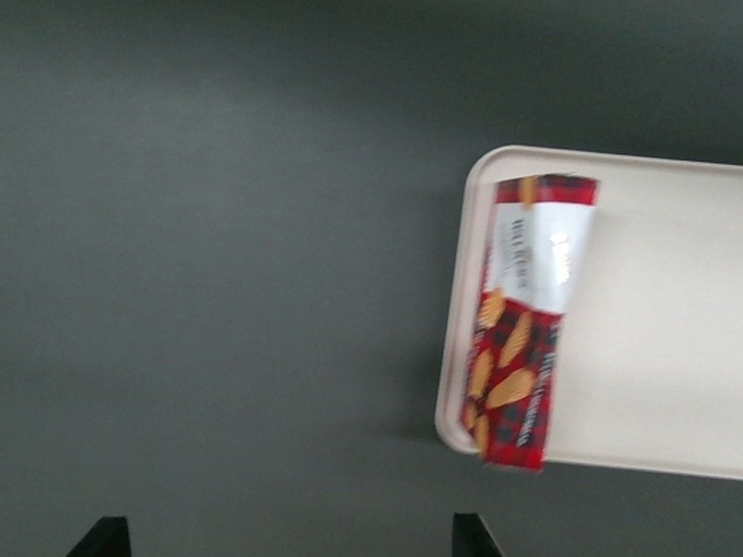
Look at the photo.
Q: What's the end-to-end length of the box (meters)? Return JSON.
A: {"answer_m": 0.21}
